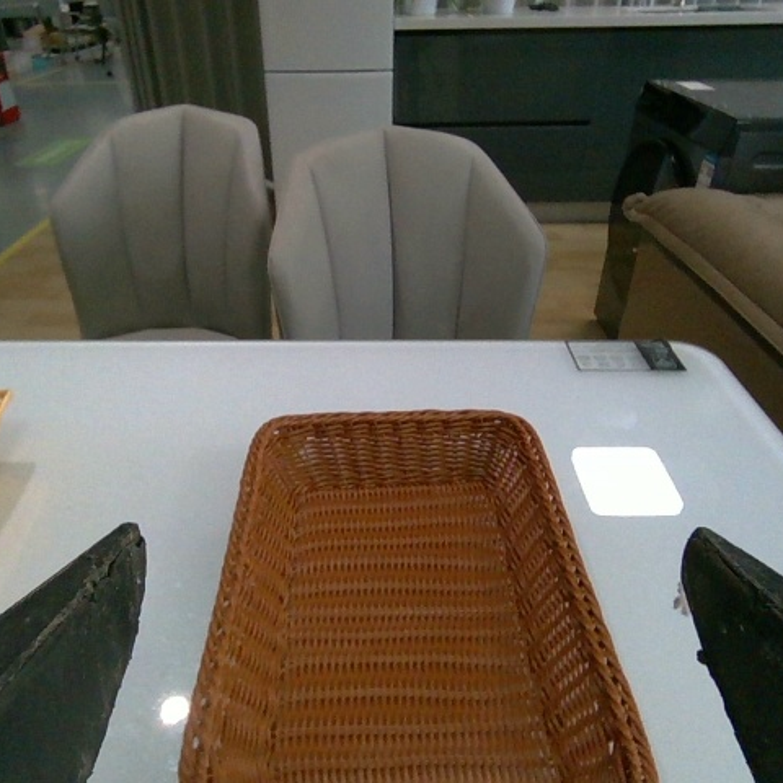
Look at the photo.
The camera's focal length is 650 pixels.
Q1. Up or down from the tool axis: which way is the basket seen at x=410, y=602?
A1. down

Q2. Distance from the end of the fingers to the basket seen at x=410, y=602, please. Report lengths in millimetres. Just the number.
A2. 406

